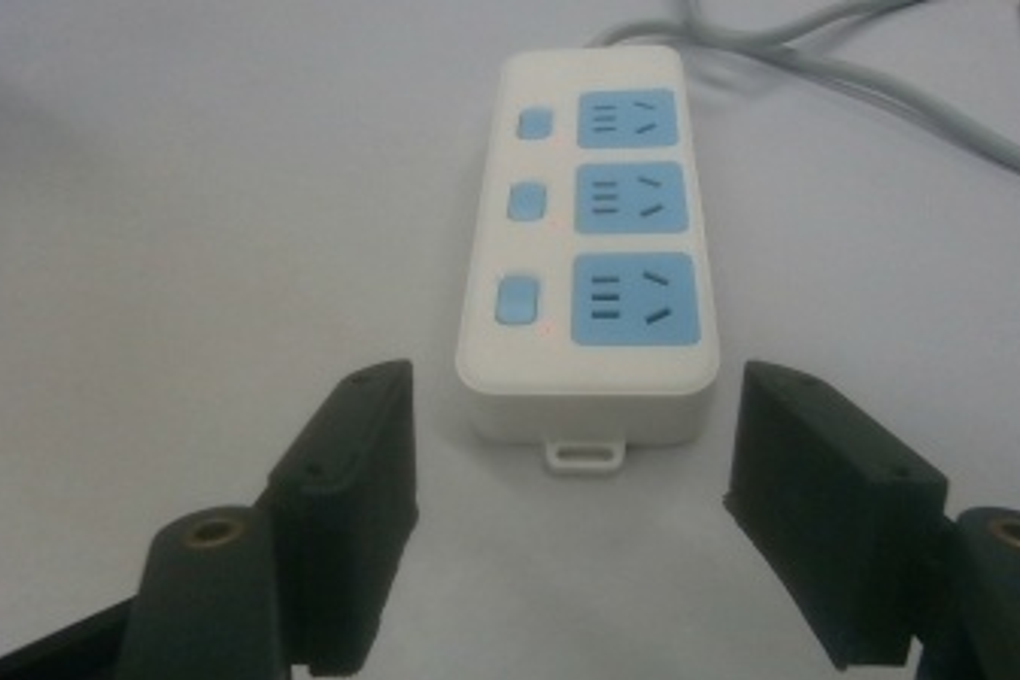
Check whether the width of the white power strip is under 4 cm.
[a] No
[b] Yes
[a]

Work out how far the white power strip is from the camera's viewpoint.
[a] 17.7 cm
[b] 10.6 cm
[a]

